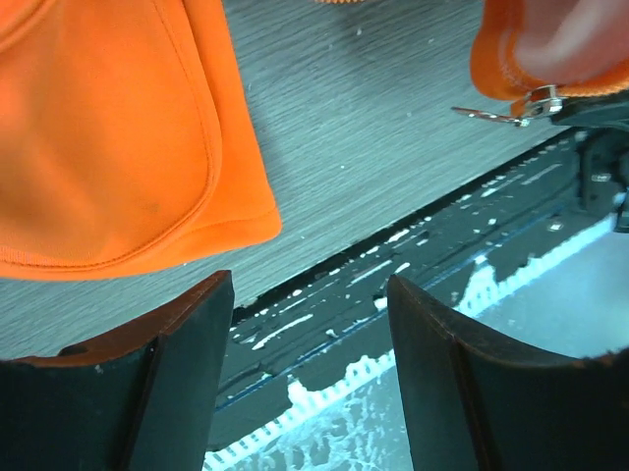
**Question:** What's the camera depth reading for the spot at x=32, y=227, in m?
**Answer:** 0.146

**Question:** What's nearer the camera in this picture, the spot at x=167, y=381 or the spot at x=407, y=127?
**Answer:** spot at x=167, y=381

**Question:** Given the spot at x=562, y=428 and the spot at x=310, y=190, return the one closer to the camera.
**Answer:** spot at x=562, y=428

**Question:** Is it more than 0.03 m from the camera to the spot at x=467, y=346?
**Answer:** Yes

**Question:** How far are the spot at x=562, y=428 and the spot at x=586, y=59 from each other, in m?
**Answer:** 0.116

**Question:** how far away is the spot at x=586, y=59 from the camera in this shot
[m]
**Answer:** 0.117

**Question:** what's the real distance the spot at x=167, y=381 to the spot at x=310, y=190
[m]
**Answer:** 0.177

